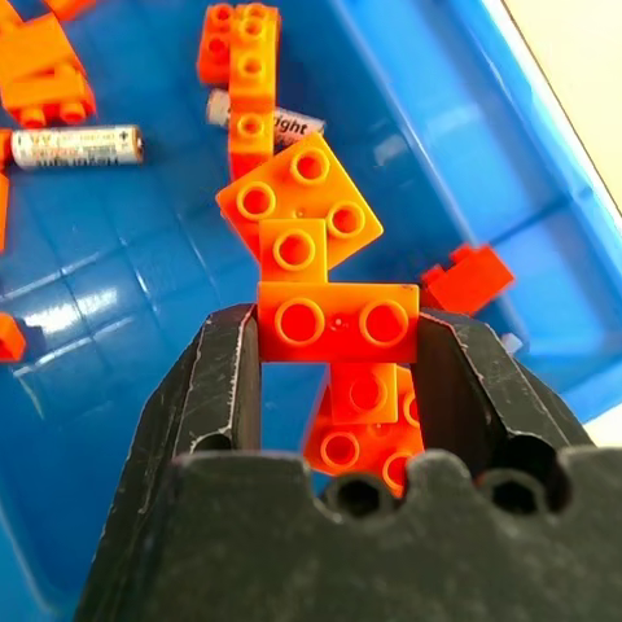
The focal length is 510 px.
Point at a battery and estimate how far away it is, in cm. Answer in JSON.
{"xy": [112, 145], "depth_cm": 19.0}
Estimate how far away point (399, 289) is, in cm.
10.2
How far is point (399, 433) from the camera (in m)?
0.12
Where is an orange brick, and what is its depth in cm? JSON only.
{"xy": [312, 323], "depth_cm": 10.2}
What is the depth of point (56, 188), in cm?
19.4
